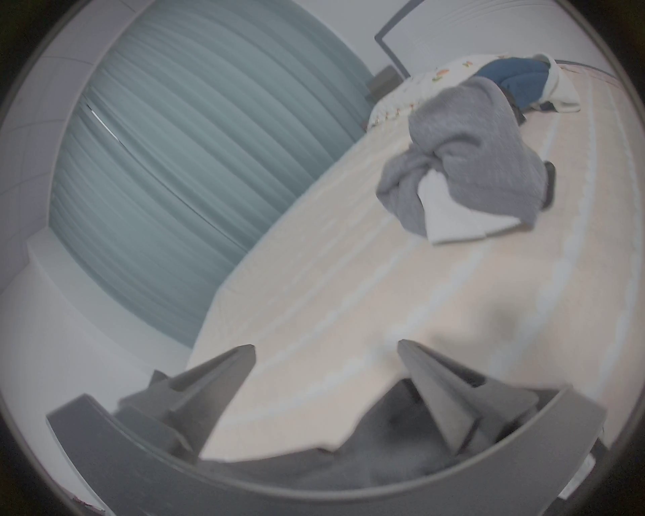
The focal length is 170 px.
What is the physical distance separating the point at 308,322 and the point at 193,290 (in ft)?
5.557

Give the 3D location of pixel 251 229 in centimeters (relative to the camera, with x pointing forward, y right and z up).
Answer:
(129.2, -55.4, 22.5)

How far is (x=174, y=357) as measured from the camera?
1.518 metres

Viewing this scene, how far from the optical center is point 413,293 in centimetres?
16.2

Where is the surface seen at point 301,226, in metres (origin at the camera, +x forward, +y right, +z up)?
(0.575, -0.069, 0.104)

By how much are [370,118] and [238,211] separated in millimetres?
1090

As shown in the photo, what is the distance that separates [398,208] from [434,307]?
146mm

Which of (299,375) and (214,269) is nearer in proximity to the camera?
(299,375)

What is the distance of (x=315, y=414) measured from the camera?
0.145m

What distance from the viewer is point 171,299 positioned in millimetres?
1411

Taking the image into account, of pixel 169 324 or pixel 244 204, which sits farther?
pixel 169 324

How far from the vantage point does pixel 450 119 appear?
0.124m

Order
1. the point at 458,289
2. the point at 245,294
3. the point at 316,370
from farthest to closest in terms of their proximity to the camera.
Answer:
the point at 245,294 → the point at 316,370 → the point at 458,289

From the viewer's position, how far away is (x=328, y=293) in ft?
0.852

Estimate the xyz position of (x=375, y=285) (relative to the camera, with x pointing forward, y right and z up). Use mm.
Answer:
(206, 66, -33)

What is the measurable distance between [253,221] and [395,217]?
1219mm

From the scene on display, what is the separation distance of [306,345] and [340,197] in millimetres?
394

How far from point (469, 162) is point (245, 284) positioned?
0.716 metres

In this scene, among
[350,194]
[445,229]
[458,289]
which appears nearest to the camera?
[458,289]

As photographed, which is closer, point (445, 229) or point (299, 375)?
point (445, 229)

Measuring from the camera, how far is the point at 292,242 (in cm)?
53.6

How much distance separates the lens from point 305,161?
1150 mm

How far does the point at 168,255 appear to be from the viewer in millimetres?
1213
